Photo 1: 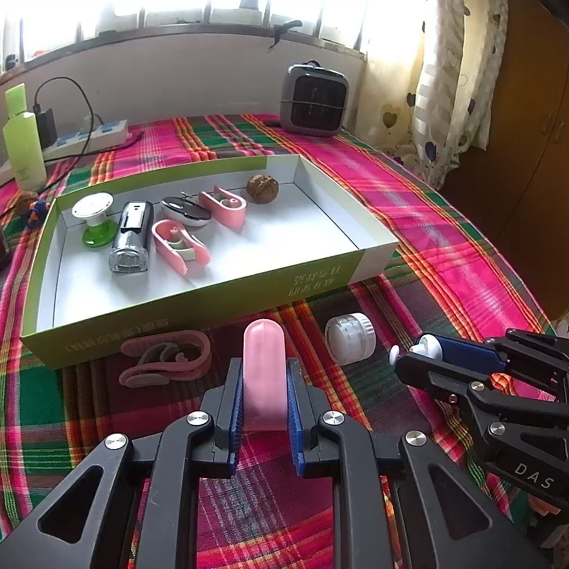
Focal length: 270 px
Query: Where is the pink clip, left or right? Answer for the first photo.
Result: left
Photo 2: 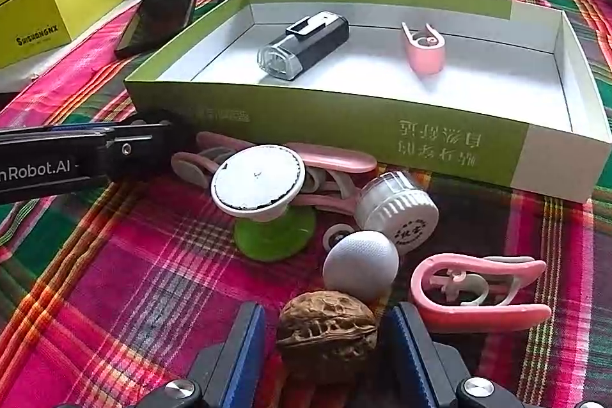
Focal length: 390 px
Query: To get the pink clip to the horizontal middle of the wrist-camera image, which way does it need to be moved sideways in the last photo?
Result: left
